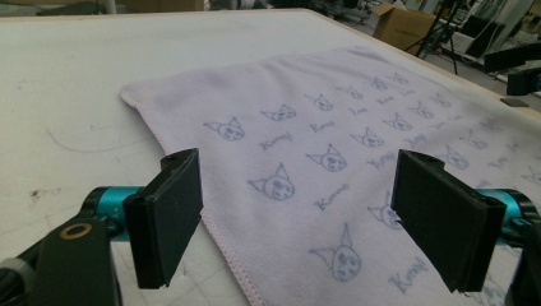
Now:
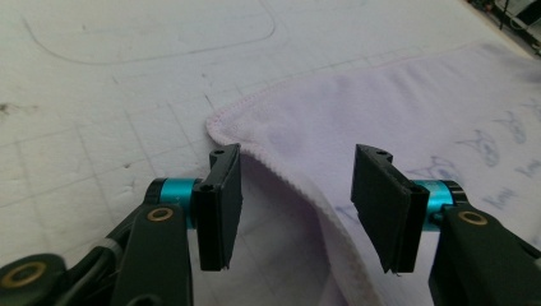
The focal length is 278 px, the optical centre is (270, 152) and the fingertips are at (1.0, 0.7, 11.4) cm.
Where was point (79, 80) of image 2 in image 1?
[90, 164]
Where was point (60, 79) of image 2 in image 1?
[76, 166]
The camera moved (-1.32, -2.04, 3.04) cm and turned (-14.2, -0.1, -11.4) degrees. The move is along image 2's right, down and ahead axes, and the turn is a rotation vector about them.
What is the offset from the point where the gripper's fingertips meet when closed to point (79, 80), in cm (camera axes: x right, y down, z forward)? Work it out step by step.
In image 1: (90, 164)
Lens distortion: small
Without the rotation = (90, 164) rotated by (14.2, 0.1, 11.4) degrees = (92, 57)
Shift in y = 57 - 80 = -23 px
Pixels from centre = 57 - 152 = -95 px
Depth = (focal length * move down - pixels from centre * move ahead) / shift = (278 * (-2.04) - (-95) * 3.04) / (-23) = (-567.12 - (-288.8)) / (-23) = -278.32 / (-23) = 12.1 cm
Right of the camera = (x - centre x) * depth / focal length = (79 - 270) * 12.1 / 278 = -8.3 cm
Down from the camera = (y - centre y) * depth / focal length = (80 - 152) * 12.1 / 278 = -3.1 cm
Offset = (right, down, depth) - fingertips = (-8.3, -3.1, 12.1) - (1.0, 0.7, 11.4) = (-9.3, -3.8, 0.7) cm
Between the fingers? no
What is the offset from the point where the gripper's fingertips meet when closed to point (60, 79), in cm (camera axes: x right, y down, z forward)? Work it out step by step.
In image 1: (76, 166)
Lens distortion: small
Without the rotation = (76, 166) rotated by (14.2, 0.1, 11.4) degrees = (78, 56)
Shift in y = 56 - 79 = -23 px
Pixels from centre = 56 - 152 = -96 px
Depth = (focal length * move down - pixels from centre * move ahead) / shift = (278 * (-2.04) - (-96) * 3.04) / (-23) = (-567.12 - (-291.84)) / (-23) = -275.28 / (-23) = 12.0 cm
Right of the camera = (x - centre x) * depth / focal length = (60 - 270) * 12.0 / 278 = -9.1 cm
Down from the camera = (y - centre y) * depth / focal length = (79 - 152) * 12.0 / 278 = -3.2 cm
Offset = (right, down, depth) - fingertips = (-9.1, -3.2, 12.0) - (1.0, 0.7, 11.4) = (-10.1, -3.9, 0.6) cm
Between the fingers? no
